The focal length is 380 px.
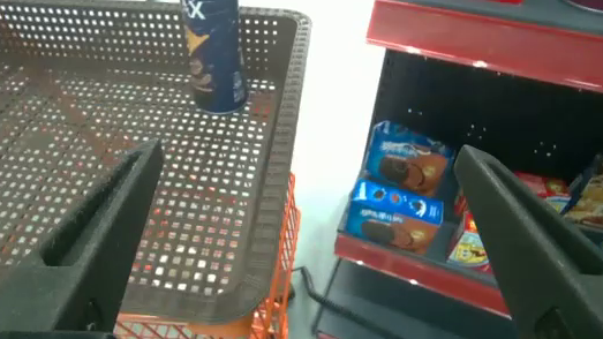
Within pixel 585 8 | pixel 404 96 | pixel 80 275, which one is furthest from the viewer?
pixel 404 96

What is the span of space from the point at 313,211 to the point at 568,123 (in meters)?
0.751

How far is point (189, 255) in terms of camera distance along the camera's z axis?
0.996 ft

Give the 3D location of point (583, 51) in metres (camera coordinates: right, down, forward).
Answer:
(0.215, -0.090, 0.302)

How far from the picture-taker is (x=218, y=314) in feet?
0.756

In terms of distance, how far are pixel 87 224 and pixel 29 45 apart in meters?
0.505

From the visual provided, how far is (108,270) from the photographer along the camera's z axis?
87 mm

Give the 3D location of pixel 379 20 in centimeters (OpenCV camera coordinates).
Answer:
(6.8, -13.1, 33.8)

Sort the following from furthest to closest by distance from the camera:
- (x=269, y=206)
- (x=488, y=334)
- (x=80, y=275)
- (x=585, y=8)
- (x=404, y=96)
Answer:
1. (x=488, y=334)
2. (x=404, y=96)
3. (x=585, y=8)
4. (x=269, y=206)
5. (x=80, y=275)

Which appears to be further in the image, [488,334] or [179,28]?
[488,334]

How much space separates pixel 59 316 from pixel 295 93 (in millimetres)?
279

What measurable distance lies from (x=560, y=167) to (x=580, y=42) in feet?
1.326

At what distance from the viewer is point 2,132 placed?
391 millimetres

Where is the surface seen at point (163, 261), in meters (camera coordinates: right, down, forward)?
(-0.113, 0.075, 0.300)

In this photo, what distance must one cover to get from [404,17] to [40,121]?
39.2 centimetres

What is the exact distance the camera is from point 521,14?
1.033 ft

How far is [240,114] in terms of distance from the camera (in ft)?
1.369

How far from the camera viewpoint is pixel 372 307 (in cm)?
93.9

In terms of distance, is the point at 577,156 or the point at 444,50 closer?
the point at 444,50

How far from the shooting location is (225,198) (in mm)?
341

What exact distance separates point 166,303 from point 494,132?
2.038ft

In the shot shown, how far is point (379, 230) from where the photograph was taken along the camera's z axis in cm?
58.9

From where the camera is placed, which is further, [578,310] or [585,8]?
[585,8]
